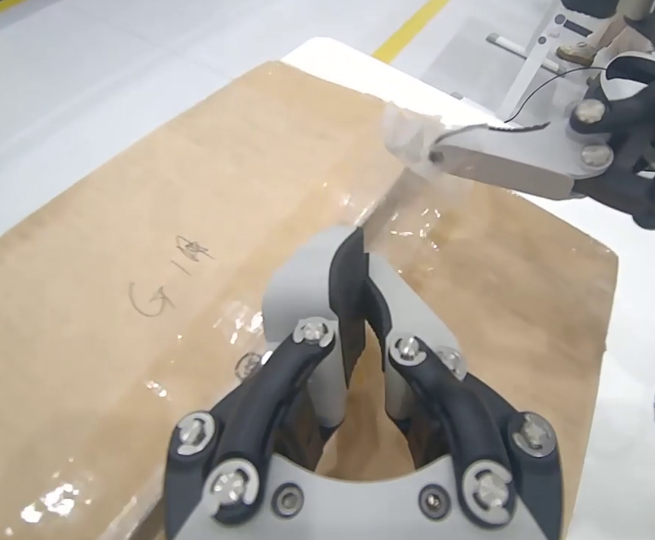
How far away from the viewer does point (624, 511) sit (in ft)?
0.839

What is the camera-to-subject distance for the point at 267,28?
160.3cm

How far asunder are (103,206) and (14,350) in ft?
0.202

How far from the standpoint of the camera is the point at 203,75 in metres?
1.390

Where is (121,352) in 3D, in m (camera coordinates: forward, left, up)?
(0.120, 0.068, -0.027)

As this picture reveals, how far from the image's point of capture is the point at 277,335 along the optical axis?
102 millimetres

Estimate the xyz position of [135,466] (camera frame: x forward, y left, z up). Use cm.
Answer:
(10.4, 5.5, -5.7)

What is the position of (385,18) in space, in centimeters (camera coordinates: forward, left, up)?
(177.7, -30.4, 135.9)

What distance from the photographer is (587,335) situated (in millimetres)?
152

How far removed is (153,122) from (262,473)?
1434 millimetres

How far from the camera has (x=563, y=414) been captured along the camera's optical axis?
0.133 m

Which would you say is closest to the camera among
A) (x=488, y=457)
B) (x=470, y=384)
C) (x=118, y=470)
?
(x=488, y=457)

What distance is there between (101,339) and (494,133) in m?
0.149

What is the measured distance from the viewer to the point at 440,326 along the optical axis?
9.7cm

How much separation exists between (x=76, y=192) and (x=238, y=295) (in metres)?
0.089

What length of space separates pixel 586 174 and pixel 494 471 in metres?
0.091

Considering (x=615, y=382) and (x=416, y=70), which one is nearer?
(x=615, y=382)

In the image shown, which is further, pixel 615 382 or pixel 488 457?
pixel 615 382

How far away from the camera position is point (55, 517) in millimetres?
97

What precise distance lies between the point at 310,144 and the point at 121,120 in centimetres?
135.2

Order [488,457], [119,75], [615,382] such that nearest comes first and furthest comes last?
[488,457] → [615,382] → [119,75]

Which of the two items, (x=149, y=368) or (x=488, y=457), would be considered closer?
(x=488, y=457)

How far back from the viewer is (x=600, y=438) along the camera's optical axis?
28.1cm
